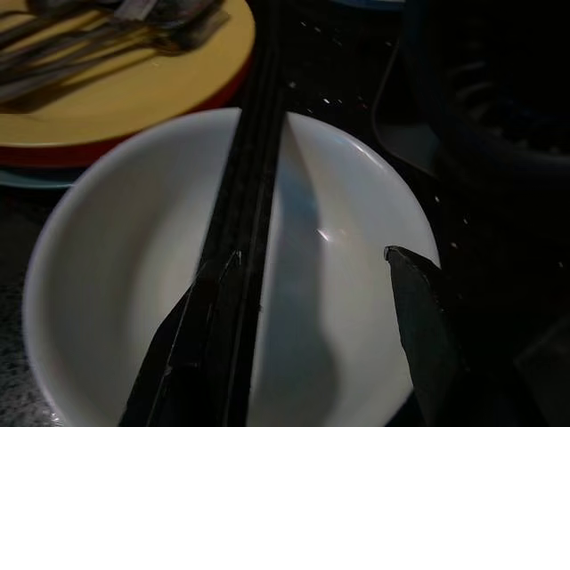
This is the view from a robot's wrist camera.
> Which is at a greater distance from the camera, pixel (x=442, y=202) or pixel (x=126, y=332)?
Pixel (x=442, y=202)
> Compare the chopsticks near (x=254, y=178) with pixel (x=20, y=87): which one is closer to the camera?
The chopsticks near (x=254, y=178)
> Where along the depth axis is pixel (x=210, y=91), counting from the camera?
19.7 cm
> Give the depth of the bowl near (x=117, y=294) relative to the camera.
14.9 cm
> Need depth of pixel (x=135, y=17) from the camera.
23.4 cm
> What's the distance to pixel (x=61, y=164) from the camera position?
17.3 cm
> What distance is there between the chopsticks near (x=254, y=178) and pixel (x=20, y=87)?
16.0 cm
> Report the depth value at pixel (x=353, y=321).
16.1 cm
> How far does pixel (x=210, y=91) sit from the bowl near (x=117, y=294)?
11.5 cm
